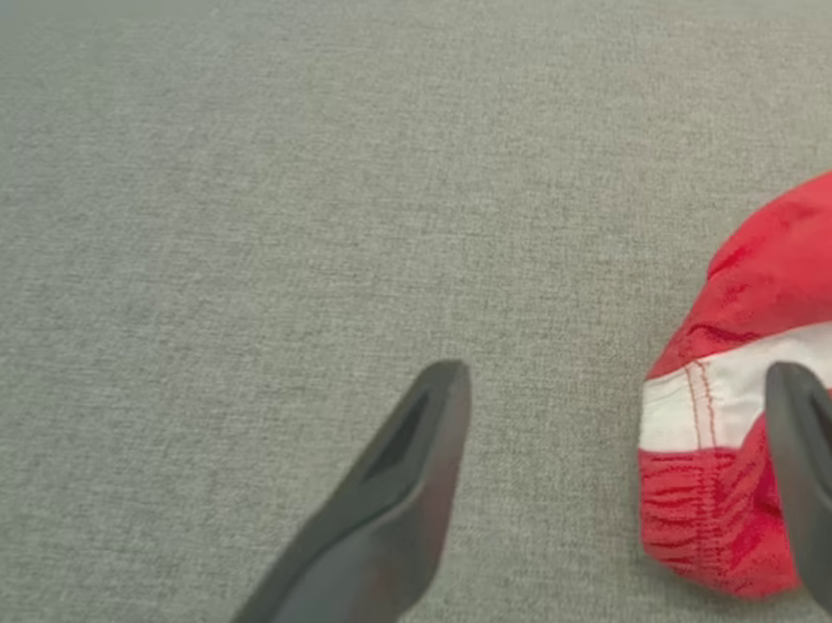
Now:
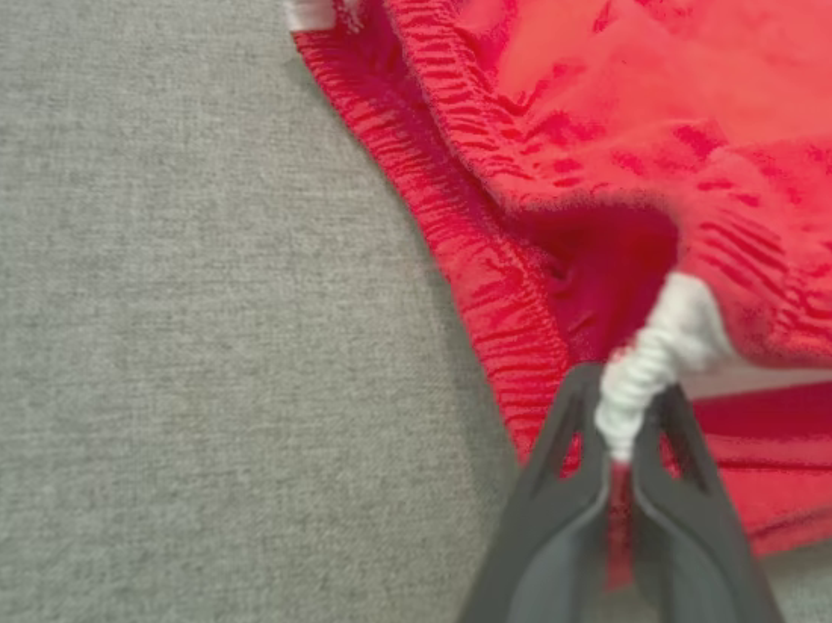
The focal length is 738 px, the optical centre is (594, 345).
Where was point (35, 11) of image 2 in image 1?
[610, 176]
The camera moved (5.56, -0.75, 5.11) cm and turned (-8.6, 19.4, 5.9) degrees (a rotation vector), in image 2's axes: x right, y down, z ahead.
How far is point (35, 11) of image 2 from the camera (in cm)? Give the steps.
Same point in image 1: (610, 176)
Lens distortion: too large to triangulate
Depth ≈ 18.2 cm
